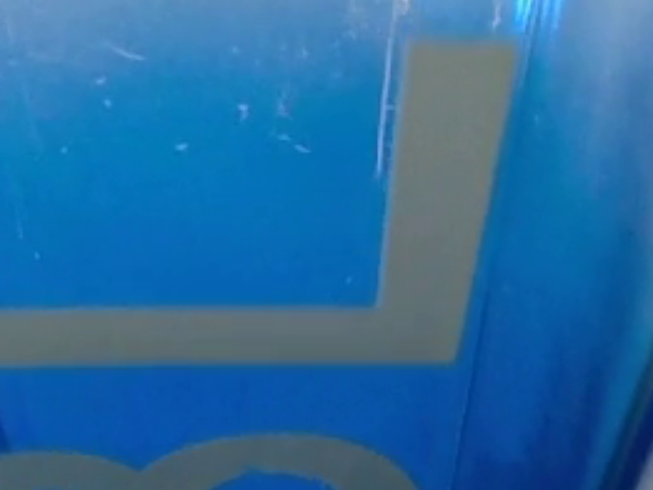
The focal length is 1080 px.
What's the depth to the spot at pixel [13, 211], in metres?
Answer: 0.064 m.
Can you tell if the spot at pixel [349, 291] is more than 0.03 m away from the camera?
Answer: Yes.
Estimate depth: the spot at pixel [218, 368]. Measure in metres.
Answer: 0.072 m.
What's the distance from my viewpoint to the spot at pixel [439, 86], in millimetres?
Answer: 62 mm.
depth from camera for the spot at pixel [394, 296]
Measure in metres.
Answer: 0.069 m.
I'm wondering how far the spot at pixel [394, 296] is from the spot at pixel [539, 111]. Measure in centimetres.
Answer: 1.5 cm.
